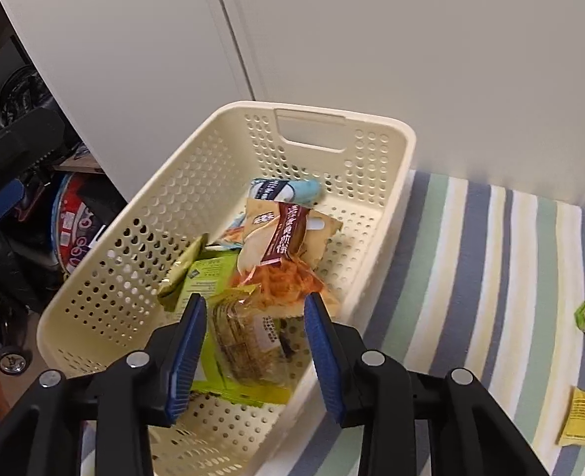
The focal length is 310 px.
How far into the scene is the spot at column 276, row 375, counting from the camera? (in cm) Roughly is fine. 18 centimetres
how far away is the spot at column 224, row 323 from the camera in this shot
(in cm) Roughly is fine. 18 centimetres
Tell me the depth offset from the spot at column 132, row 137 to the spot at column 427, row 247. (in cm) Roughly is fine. -19 centimetres
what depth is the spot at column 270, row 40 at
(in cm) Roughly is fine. 26 centimetres
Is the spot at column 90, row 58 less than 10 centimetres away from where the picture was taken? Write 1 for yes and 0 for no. 0
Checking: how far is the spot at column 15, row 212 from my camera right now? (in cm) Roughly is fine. 77 centimetres
